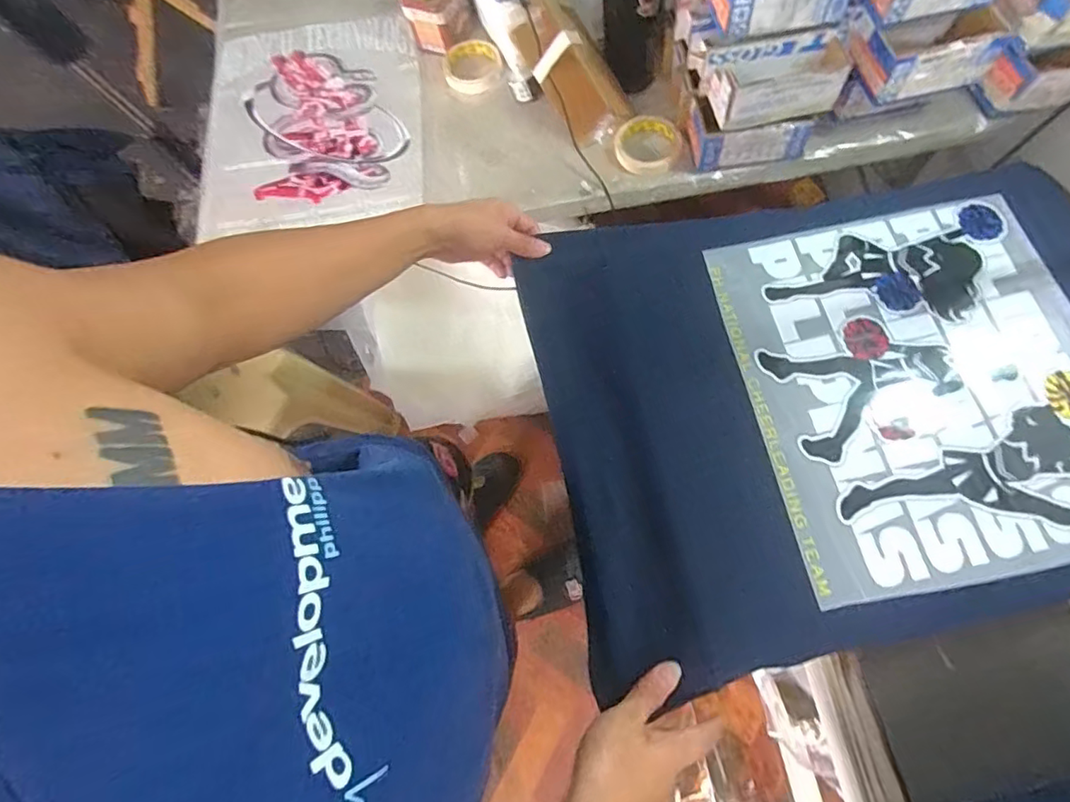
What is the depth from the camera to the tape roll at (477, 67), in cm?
88.6
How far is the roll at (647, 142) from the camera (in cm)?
79.9
